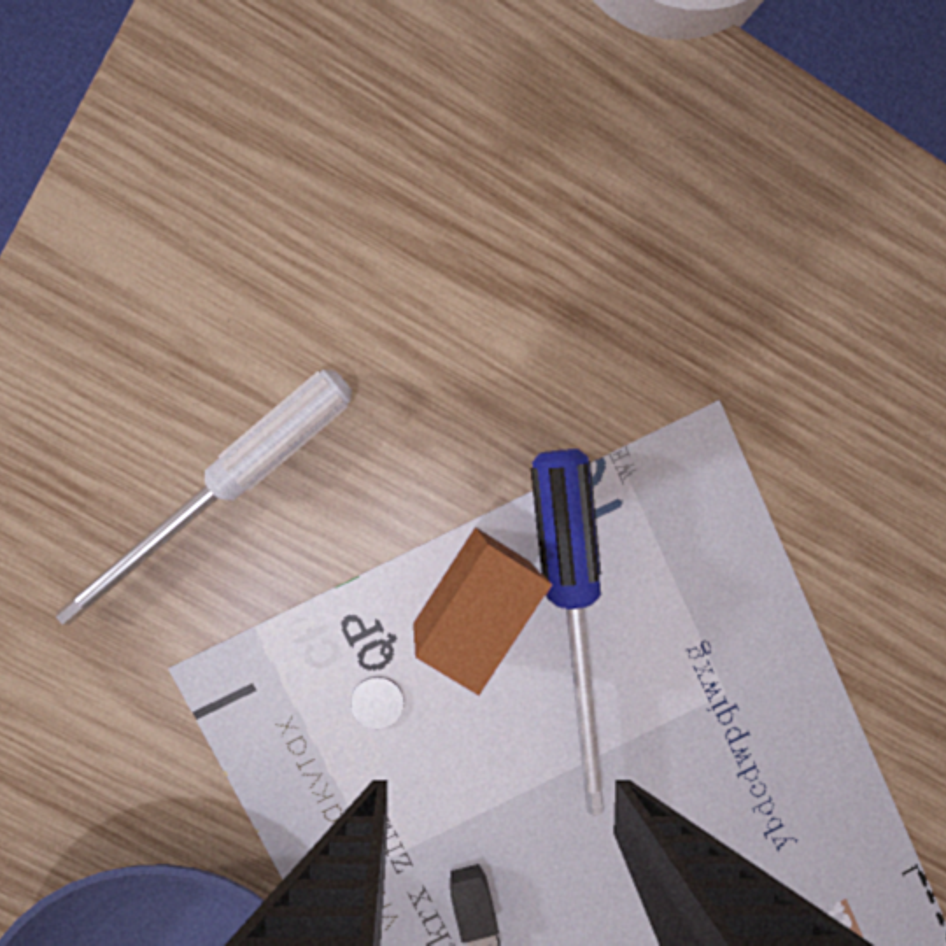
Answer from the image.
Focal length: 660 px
Would the gripper have to move left or right to meet the screwdriver at (x=571, y=582)? Answer in a sentence. Relative to my fingers, the screwdriver at (x=571, y=582) is on my right.
Would the gripper have to move left or right to meet the spot at (x=114, y=705)? Answer in a sentence. Relative to my fingers, the spot at (x=114, y=705) is on my left.
Would the gripper have to move left or right to meet the coin at (x=377, y=703)? Answer in a sentence. Relative to my fingers, the coin at (x=377, y=703) is on my left.
Would the gripper have to move left or right to meet the screwdriver at (x=232, y=473)? Answer in a sentence. Relative to my fingers, the screwdriver at (x=232, y=473) is on my left.
Would the gripper have to move left or right to meet the spot at (x=298, y=505)? Answer in a sentence. Relative to my fingers, the spot at (x=298, y=505) is on my left.
gripper cam: up or down to line up with the screwdriver at (x=232, y=473)? Answer in a sentence. To point straight at the screwdriver at (x=232, y=473), the robot's hand shifts in its camera picture up.
